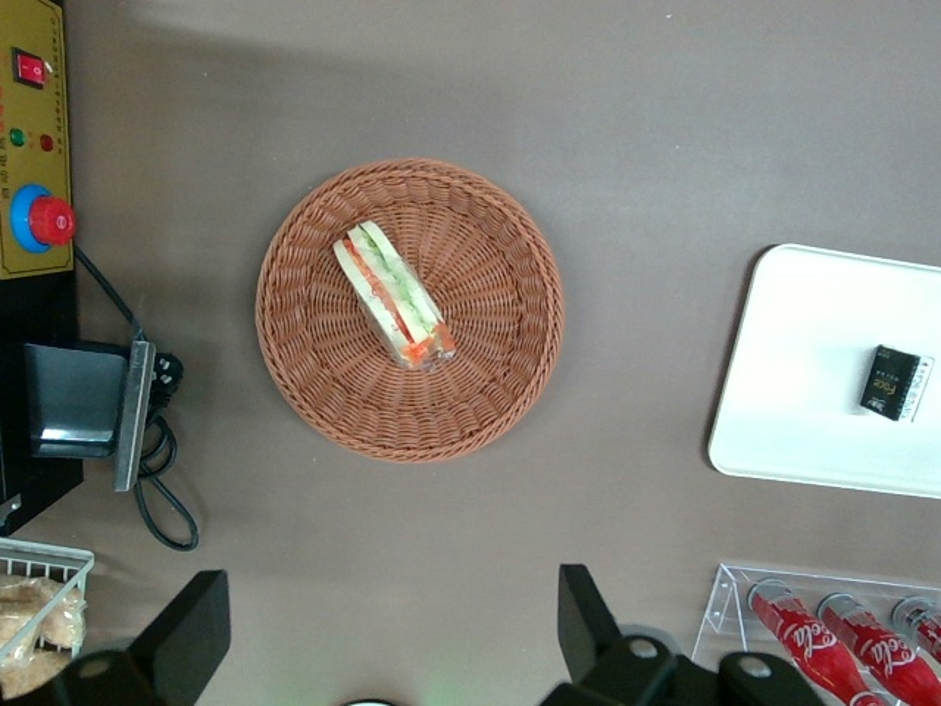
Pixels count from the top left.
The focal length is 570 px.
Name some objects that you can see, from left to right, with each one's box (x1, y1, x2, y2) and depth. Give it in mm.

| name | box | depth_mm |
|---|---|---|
| white wire basket | [0, 538, 94, 663] | 618 |
| round wicker tray | [256, 159, 563, 462] | 580 |
| wrapped sandwich | [334, 221, 456, 371] | 483 |
| clear plastic bin | [691, 565, 941, 706] | 720 |
| white rectangular tray | [709, 244, 941, 497] | 626 |
| red Coca-Cola bottle | [747, 580, 885, 706] | 633 |
| red Coca-Cola bottle | [817, 594, 941, 706] | 631 |
| small black box | [860, 346, 934, 421] | 611 |

